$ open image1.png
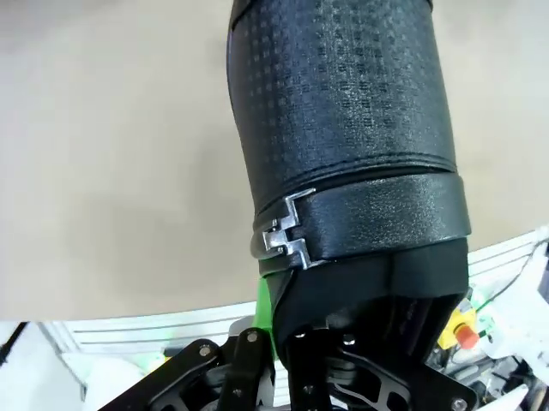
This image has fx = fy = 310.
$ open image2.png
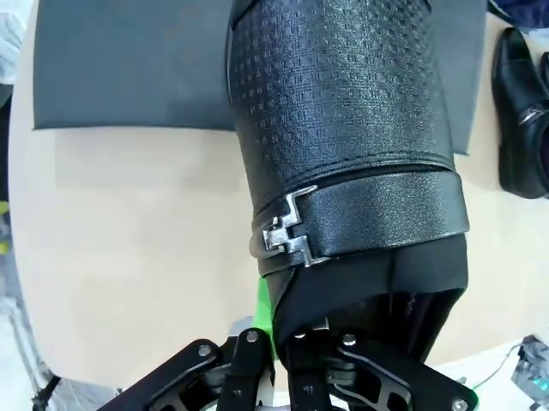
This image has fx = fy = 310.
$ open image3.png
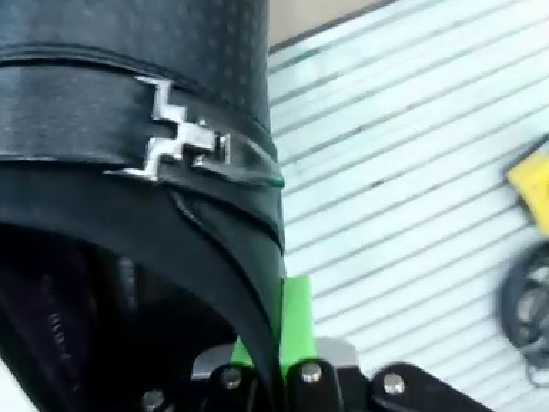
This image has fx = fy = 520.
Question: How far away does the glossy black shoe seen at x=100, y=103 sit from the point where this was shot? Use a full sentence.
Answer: The depth of the glossy black shoe seen at x=100, y=103 is 9.5 centimeters.

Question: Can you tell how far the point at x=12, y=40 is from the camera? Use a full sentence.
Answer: The camera's distance to the point at x=12, y=40 comes out to 9.3 centimeters.

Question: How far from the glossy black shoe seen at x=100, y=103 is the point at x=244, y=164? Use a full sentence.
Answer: The estimated distance from the glossy black shoe seen at x=100, y=103 to the point at x=244, y=164 is 3.5 centimeters.

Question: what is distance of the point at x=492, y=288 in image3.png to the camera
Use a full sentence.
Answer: Relative to the camera, the point at x=492, y=288 in image3.png sits at a depth of 57.3 centimeters.

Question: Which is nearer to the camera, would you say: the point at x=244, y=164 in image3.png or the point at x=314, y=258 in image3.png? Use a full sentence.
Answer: Checking the point at x=244, y=164 in image3.png against the point at x=314, y=258 in image3.png, the one with less depth is the point at x=244, y=164 in image3.png.

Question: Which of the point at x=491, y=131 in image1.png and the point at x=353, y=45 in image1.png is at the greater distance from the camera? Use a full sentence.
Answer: In terms of distance to the camera, between the point at x=491, y=131 in image1.png and the point at x=353, y=45 in image1.png the larger belongs to the point at x=491, y=131 in image1.png.

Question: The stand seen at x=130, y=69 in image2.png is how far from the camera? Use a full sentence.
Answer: The stand seen at x=130, y=69 in image2.png has a depth from the camera of 22.5 centimeters.

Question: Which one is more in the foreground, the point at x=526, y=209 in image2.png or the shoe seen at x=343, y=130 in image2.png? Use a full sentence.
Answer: Measured from the camera, the closer of the point at x=526, y=209 in image2.png and the shoe seen at x=343, y=130 in image2.png is the shoe seen at x=343, y=130 in image2.png.

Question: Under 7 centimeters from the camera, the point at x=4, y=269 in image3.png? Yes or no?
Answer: No.

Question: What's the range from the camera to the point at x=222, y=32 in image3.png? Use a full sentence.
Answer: The picture puts the point at x=222, y=32 in image3.png at a depth of 11.8 centimeters.

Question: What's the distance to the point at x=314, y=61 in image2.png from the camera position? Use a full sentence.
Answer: The camera is separated from the point at x=314, y=61 in image2.png by 8.4 centimeters.

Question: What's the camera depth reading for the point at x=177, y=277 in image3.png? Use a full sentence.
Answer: The point at x=177, y=277 in image3.png lies at roughly 9.7 centimeters from the camera.

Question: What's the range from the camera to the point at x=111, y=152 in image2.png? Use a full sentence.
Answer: As far as I can tell, the point at x=111, y=152 in image2.png is 30.1 centimeters from the camera.

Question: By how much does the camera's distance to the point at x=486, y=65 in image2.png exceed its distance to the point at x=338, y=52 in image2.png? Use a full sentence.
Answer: Subtracting the depth of the point at x=338, y=52 in image2.png from that of the point at x=486, y=65 in image2.png gives 27.3 centimeters.

